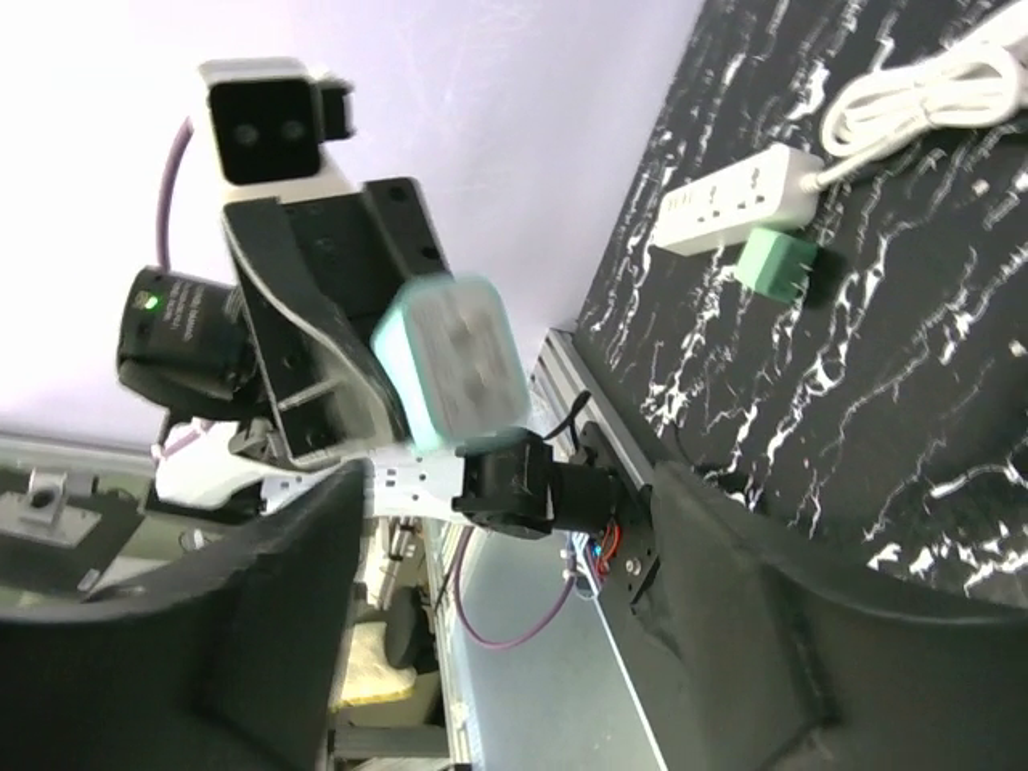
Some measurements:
distance camera the white charger block
Options: 0.09 metres | 0.26 metres | 0.05 metres | 0.15 metres
0.15 metres

Quick one: is the white charger block under 0.08 metres wide?
Options: Yes | No
Yes

How far apart are the white power strip located at (712, 212) and the white charger block located at (444, 346) in real space, point to point?
Options: 0.40 metres | 0.24 metres
0.40 metres

